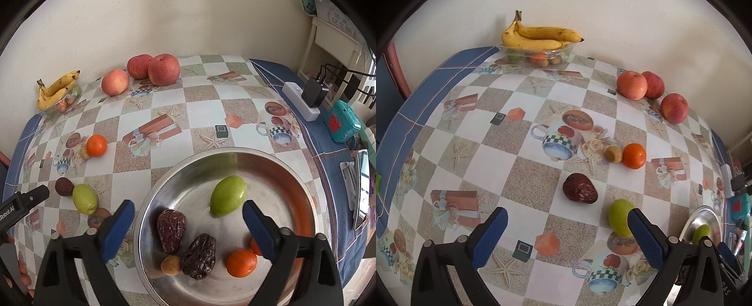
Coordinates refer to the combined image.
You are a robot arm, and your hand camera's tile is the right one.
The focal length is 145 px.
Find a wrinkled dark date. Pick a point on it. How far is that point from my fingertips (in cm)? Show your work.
Where the fingertips would meet: pixel (566, 203), depth ≈ 13.1 cm
Wrinkled dark date: pixel (579, 191), depth ≈ 15.6 cm
Ahead = object depth − fingertip depth = 15.6 − 13.1 = 2.5 cm
Right of the fingertips ≈ 1.5 cm
Down from the fingertips ≈ -0.7 cm
Straight-line distance = √(ahead² + right² + down²) = √(2.5² + 1.5² + (-0.7)²) = 3.0 cm
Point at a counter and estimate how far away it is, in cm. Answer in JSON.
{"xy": [526, 174], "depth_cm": 18.4}
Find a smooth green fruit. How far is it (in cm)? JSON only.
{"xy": [620, 219], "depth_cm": 14.8}
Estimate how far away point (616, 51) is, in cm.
30.1
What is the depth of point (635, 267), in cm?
15.1
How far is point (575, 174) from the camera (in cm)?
16.7
